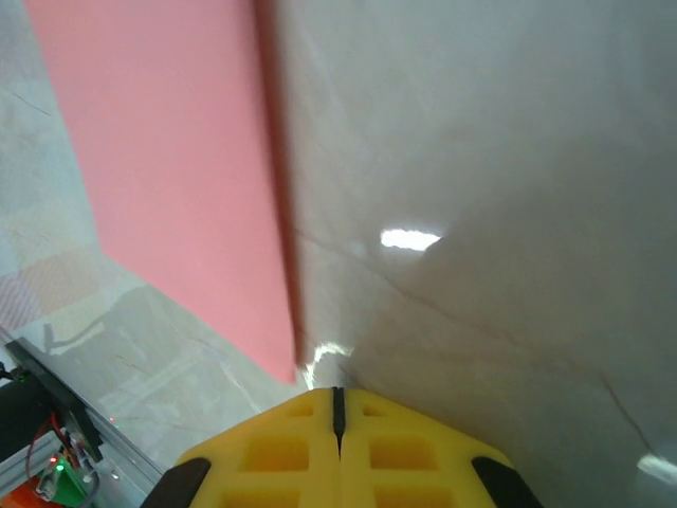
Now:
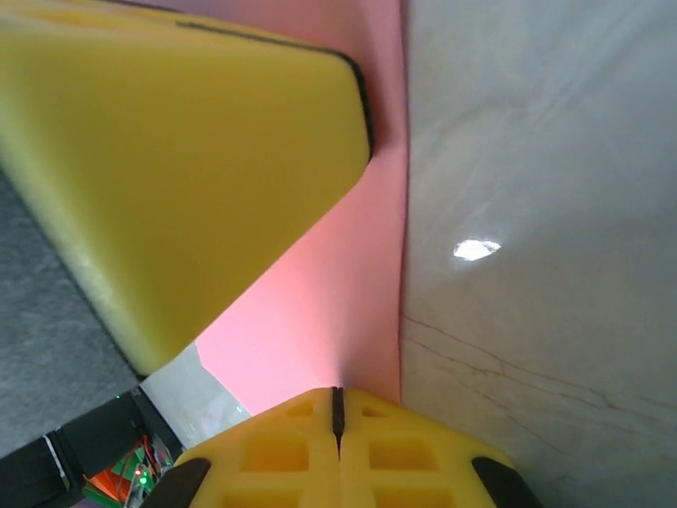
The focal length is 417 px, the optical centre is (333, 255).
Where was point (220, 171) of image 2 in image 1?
out of view
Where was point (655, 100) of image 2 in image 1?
out of view
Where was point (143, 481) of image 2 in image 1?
[60, 467]
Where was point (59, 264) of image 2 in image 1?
out of view
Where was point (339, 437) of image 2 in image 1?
on the gripper
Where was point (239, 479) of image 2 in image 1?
on the gripper
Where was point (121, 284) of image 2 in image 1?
out of view
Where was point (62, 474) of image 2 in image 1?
out of view
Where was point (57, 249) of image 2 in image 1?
out of view
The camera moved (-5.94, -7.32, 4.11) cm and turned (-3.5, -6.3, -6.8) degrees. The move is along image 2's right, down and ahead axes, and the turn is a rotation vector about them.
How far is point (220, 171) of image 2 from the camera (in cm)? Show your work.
Match in image 1: out of view, so can't triangulate
Depth ≈ 4.2 cm
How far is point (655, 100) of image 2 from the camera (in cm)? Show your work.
Match in image 1: out of view, so can't triangulate
Depth ≈ 3.5 cm
